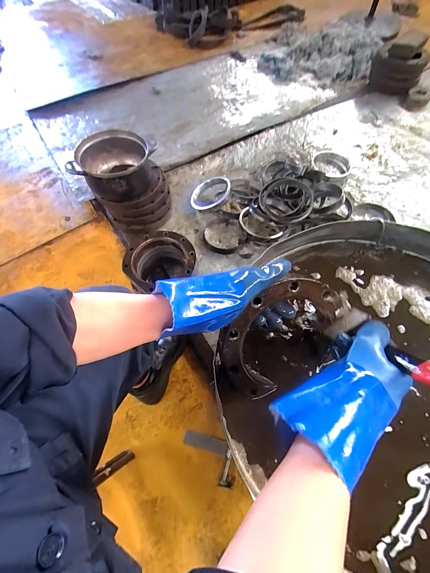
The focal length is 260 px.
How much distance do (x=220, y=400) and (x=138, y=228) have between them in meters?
0.751

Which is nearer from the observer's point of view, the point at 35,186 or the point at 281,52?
the point at 35,186

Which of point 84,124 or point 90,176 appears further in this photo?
point 84,124

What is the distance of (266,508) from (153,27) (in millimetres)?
2835

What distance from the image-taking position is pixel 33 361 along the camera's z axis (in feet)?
0.903

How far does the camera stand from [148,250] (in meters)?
0.836

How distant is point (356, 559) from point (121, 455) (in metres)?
0.551

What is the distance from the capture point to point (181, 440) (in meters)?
0.709

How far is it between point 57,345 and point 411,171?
1422mm

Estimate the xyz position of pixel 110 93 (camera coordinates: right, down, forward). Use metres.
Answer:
(-0.625, -1.158, 1.548)

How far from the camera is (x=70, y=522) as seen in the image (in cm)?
22.1

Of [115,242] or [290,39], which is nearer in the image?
[115,242]

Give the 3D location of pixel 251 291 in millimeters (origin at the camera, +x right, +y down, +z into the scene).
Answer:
(52, 6, 360)

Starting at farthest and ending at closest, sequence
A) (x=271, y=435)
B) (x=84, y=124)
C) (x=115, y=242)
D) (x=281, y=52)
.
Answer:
1. (x=281, y=52)
2. (x=84, y=124)
3. (x=115, y=242)
4. (x=271, y=435)

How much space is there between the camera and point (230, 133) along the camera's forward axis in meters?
1.274

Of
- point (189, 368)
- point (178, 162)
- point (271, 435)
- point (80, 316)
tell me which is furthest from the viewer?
point (178, 162)

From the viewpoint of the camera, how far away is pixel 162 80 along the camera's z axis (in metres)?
1.548

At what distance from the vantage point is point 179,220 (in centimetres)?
105.6

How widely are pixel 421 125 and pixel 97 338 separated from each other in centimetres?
170.7

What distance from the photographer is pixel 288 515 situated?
7.93 inches

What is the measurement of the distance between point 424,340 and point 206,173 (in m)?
1.000

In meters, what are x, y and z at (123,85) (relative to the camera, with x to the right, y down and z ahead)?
(-0.562, -1.232, 1.575)

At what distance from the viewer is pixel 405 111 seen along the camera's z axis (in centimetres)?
130.1
